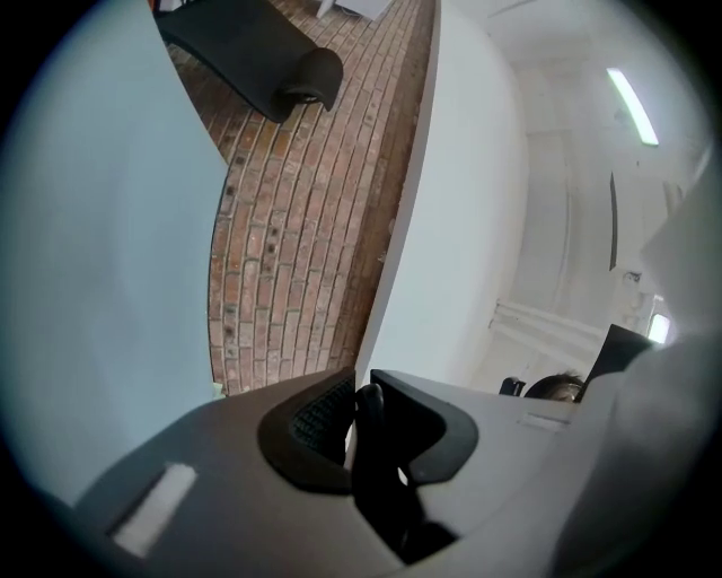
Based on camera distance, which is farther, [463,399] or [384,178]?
[384,178]

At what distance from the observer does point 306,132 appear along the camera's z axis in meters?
0.485

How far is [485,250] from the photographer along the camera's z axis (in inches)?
38.82

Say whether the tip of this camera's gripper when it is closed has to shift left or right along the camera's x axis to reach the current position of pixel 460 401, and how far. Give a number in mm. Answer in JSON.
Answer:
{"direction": "right", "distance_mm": 35}

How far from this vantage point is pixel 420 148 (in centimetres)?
61.4

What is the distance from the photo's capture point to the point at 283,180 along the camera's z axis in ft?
1.668

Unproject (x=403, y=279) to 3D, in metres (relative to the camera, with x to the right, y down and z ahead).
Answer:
(0.173, -0.035, 0.696)

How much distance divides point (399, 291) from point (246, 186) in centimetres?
69.5

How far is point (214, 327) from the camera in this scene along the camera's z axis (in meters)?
0.521

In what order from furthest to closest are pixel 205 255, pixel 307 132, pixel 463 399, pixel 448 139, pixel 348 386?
pixel 448 139 > pixel 307 132 > pixel 205 255 > pixel 348 386 > pixel 463 399

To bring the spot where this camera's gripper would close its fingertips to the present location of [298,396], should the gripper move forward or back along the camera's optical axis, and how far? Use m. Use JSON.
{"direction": "back", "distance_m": 0.043}

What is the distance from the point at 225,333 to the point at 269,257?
1.131 feet

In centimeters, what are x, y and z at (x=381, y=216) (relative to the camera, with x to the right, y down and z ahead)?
(9.0, -32.0, 72.6)

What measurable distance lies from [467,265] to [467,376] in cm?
129.4

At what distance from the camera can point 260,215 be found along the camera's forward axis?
507 millimetres

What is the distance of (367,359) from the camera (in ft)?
2.486

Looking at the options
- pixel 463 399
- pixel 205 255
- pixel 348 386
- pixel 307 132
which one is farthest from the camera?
pixel 307 132

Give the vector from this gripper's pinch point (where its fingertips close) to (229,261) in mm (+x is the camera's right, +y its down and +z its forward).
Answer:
(-460, -144, 388)

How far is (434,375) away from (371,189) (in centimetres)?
122.3

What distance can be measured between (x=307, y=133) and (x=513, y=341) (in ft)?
7.096

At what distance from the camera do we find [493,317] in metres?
1.389

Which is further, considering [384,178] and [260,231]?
[384,178]

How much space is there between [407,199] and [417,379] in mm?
734

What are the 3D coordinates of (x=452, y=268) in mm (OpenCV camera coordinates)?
(485, -105, 842)

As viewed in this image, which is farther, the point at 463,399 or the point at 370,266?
the point at 370,266

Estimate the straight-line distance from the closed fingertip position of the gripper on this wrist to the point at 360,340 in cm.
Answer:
78.5

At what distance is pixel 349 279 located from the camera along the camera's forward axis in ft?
2.417
